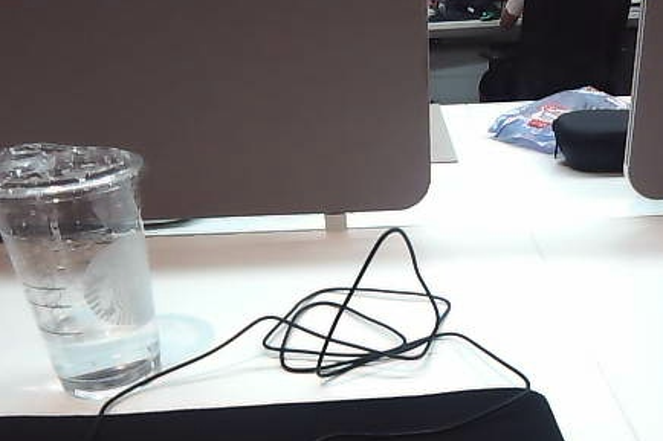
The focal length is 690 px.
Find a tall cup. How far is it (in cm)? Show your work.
Position in the image: (72, 266)
Opposite edges: (44, 144), (147, 374)
Size in the image = sqrt((147 - 44)^2 + (374 - 144)^2) = 252 px
Physical size: about 16.0 cm
Distance = focal length * physical size / size in the image = 690 * 16.0 / 252 = 43.8 cm
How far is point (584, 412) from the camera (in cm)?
42.2
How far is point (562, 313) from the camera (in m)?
0.546
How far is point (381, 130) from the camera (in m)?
0.692
